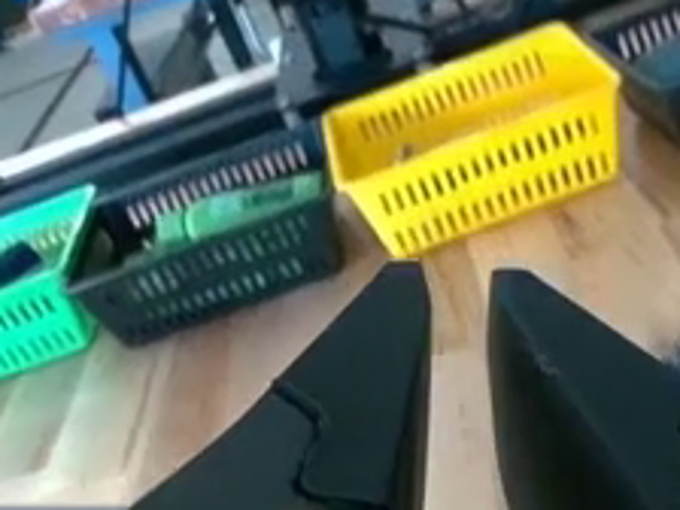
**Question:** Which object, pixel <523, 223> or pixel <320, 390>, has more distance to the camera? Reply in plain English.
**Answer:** Of pixel <523, 223> and pixel <320, 390>, the more remote from the camera is pixel <523, 223>.

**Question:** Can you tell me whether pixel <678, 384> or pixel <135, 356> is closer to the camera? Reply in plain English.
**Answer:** Between pixel <678, 384> and pixel <135, 356>, the one closer to the camera is pixel <678, 384>.

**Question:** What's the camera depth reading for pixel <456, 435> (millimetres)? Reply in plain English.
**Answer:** The distance from the camera to pixel <456, 435> is 399 millimetres.

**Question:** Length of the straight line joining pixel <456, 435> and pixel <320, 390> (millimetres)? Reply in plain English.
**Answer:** Measured point to point, pixel <456, 435> and pixel <320, 390> are 331 millimetres apart.

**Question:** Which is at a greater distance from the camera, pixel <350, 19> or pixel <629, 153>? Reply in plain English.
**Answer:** For pixel <350, 19> versus pixel <629, 153>, the deeper object is pixel <350, 19>.

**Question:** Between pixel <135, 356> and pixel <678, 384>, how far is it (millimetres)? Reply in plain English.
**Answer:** The distance from pixel <678, 384> to pixel <135, 356> is 493 millimetres.

